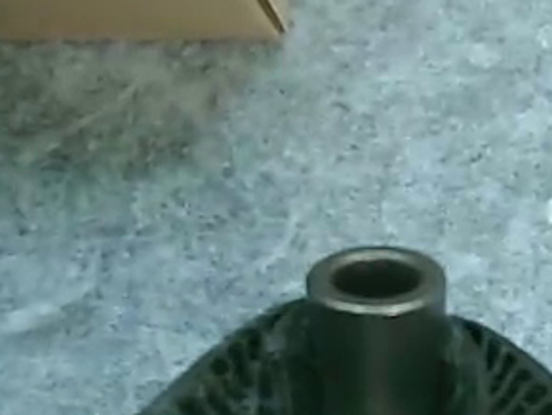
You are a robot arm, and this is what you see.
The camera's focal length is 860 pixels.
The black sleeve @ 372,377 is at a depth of 11.3 cm.
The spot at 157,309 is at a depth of 18.6 cm.
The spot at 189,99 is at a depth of 18.9 cm.
